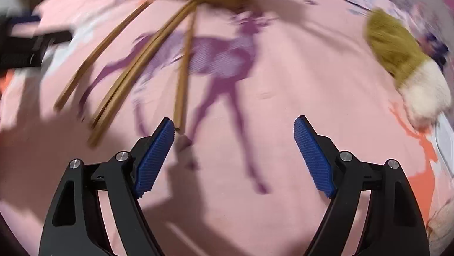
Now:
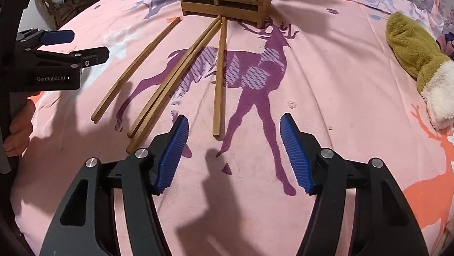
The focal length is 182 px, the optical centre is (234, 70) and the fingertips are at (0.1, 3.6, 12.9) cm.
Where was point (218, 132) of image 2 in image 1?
[179, 124]
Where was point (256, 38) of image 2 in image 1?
[227, 24]
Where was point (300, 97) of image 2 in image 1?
[273, 88]
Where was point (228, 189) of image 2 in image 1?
[195, 188]
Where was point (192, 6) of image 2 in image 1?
out of view
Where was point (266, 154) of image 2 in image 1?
[236, 149]
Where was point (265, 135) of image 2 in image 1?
[235, 128]
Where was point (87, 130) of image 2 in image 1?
[50, 119]
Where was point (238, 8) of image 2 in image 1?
out of view
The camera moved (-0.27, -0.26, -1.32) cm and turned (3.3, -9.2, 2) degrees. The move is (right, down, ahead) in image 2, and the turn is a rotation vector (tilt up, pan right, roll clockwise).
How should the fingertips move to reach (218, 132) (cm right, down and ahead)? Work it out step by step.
Match in image 1: (179, 124)
Lens distortion: small
Corrected for the turn = (179, 124) rotated by (-3.3, 9.2, -2) degrees = (211, 135)
Disparity in x = 211 - 218 = -7 px, too small to triangulate
Depth by eye ≈ 14.3 cm
Right of the camera = (x - centre x) × depth / focal length = (218 - 234) × 14.3 / 182 = -1.3 cm
Down from the camera = (y - centre y) × depth / focal length = (132 - 70) × 14.3 / 182 = 4.9 cm
From the fingertips = (right, down, depth) - fingertips = (-1.3, 4.9, 14.3) - (0.1, 3.6, 12.9) = (-1.4, 1.3, 1.4) cm
Would the fingertips close on that exact spot? maybe
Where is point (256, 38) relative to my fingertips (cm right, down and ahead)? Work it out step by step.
Match in image 1: (227, 24)
Lens distortion: small
Corrected for the turn = (227, 24) rotated by (-3.3, 9.2, -2) degrees = (255, 35)
Disparity in y = 35 - 38 = -3 px, too small to triangulate
Depth by eye ≈ 23.5 cm
Right of the camera = (x - centre x) × depth / focal length = (256 - 234) × 23.5 / 182 = 2.8 cm
Down from the camera = (y - centre y) × depth / focal length = (38 - 70) × 23.5 / 182 = -4.1 cm
From the fingertips = (right, down, depth) - fingertips = (2.8, -4.1, 23.5) - (0.1, 3.6, 12.9) = (2.7, -7.7, 10.6) cm
Would the fingertips close on that exact spot? no
